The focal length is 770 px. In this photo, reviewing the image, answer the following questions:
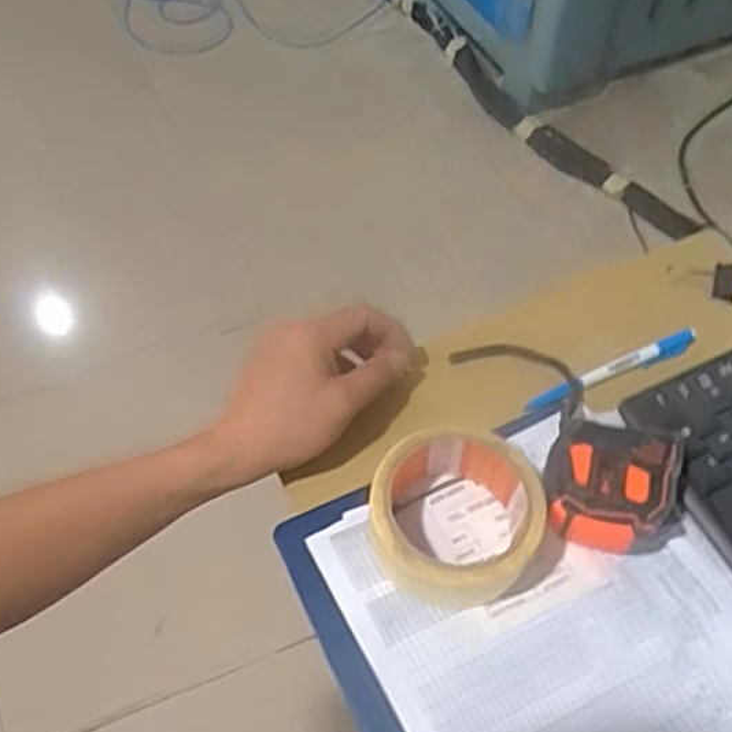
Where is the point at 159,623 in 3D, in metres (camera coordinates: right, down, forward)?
(-0.407, 0.509, 1.468)

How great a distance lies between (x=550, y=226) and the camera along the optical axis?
2.46m

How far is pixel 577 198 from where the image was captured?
2.38m

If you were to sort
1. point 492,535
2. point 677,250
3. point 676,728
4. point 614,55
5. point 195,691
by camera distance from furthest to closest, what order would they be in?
point 614,55 > point 195,691 > point 677,250 > point 492,535 > point 676,728

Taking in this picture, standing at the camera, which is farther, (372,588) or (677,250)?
(677,250)

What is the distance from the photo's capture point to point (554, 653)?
43.2 cm

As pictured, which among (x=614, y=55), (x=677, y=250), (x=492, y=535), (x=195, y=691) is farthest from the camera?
(x=614, y=55)

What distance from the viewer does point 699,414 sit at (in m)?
0.51

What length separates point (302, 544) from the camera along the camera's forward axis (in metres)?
0.48

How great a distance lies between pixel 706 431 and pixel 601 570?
0.12 metres

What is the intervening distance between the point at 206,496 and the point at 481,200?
234.0cm

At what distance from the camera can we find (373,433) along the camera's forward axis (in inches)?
20.68

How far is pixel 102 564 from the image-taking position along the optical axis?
0.47 meters

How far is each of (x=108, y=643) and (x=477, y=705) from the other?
1243mm

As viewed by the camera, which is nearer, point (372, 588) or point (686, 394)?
point (372, 588)

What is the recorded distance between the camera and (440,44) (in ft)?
8.71

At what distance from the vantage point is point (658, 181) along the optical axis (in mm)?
2232

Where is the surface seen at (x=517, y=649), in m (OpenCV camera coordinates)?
(0.085, 0.162, 0.433)

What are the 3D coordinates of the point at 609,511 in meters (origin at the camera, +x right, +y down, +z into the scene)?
(0.139, 0.086, 0.447)

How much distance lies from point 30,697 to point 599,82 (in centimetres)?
226.3

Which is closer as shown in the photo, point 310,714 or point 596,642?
point 596,642

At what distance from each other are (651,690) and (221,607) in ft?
3.91

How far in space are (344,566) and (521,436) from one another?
0.494ft
